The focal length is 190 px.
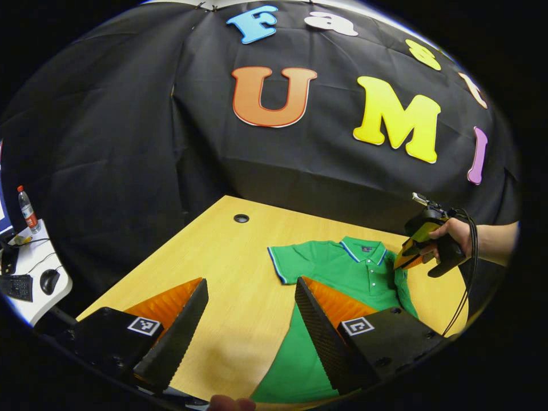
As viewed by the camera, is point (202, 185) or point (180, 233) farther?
point (202, 185)

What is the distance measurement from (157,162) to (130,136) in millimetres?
165

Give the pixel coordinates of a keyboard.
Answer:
(16, 286)

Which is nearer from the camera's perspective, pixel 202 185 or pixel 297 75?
pixel 297 75

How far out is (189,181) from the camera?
70.2 cm

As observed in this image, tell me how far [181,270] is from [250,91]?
66.0 cm

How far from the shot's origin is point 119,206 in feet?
1.537

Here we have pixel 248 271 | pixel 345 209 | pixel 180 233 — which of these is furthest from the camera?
pixel 345 209

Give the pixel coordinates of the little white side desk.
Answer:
(41, 268)

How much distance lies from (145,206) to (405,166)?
96.3 centimetres

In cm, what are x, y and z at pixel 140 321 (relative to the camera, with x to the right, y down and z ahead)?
(-6.5, 6.7, 5.4)

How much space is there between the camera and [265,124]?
568mm

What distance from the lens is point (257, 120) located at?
1.853 feet

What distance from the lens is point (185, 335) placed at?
0.072m

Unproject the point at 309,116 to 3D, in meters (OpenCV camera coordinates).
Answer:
(0.124, -0.332, 0.528)

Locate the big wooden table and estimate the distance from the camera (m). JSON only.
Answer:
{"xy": [229, 257], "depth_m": 0.430}

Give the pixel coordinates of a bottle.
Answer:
(28,209)

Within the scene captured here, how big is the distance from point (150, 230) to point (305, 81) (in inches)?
34.09

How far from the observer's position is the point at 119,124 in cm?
36.4

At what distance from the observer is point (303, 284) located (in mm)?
130

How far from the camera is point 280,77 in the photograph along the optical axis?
0.482m
